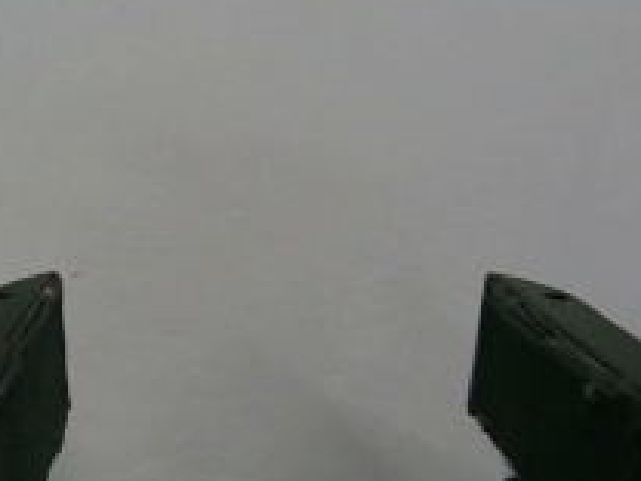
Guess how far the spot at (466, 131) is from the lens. From the viewpoint of this photo, the spot at (466, 131) is 18.1 cm away.
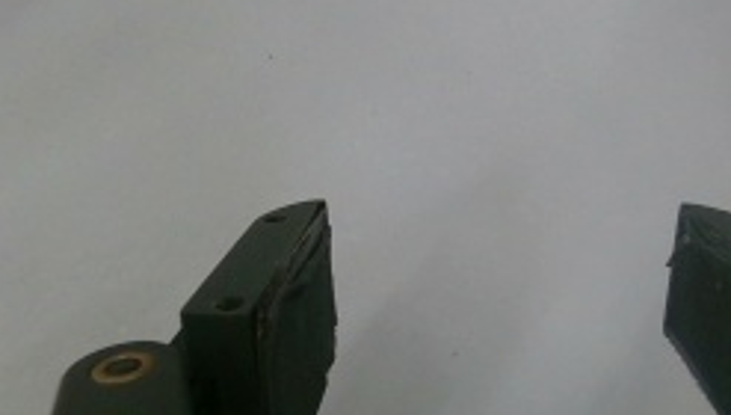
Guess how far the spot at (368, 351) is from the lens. From the viewpoint of this photo, the spot at (368, 351) is 14.5 cm away.
